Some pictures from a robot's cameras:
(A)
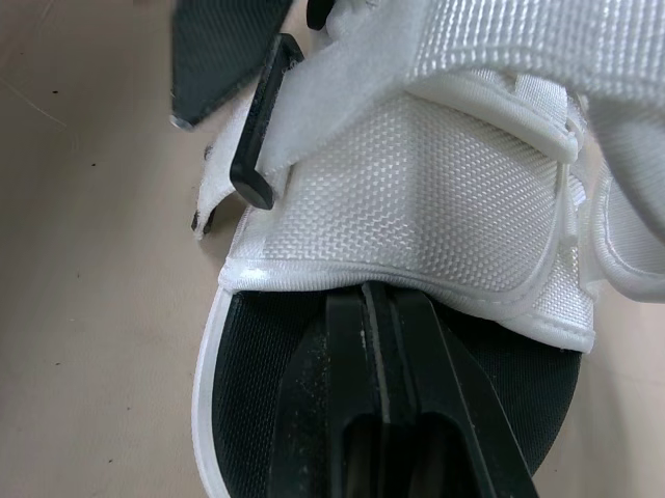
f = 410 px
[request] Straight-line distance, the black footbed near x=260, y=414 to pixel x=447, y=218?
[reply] Somewhere around 57 mm.
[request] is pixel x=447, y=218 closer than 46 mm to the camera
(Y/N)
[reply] N
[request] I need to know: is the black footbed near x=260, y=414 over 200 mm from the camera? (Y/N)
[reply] N
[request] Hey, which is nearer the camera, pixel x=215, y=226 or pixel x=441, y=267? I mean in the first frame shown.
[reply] That would be pixel x=441, y=267.
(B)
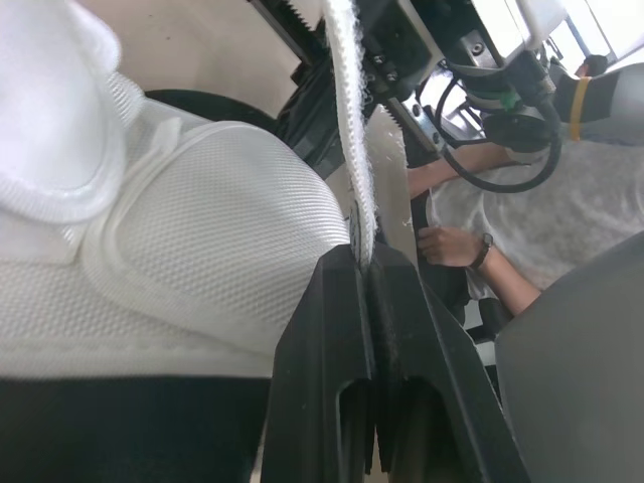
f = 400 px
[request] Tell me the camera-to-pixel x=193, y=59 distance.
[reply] Depth: 224 mm.
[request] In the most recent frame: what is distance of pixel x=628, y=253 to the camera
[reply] 264 mm.
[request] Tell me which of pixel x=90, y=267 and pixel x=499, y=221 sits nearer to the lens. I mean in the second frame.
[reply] Pretty sure it's pixel x=90, y=267.
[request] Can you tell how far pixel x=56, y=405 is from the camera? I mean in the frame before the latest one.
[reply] I'd estimate 90 mm.
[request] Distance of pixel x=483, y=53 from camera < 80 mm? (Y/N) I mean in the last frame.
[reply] N
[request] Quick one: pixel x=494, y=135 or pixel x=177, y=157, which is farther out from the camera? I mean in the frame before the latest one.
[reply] Pixel x=177, y=157 is more distant.
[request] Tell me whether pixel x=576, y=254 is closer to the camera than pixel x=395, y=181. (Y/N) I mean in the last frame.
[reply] N
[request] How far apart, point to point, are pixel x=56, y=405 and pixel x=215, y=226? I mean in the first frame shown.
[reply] Roughly 58 mm.
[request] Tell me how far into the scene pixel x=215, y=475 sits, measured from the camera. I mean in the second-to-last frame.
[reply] The camera is 85 mm from pixel x=215, y=475.
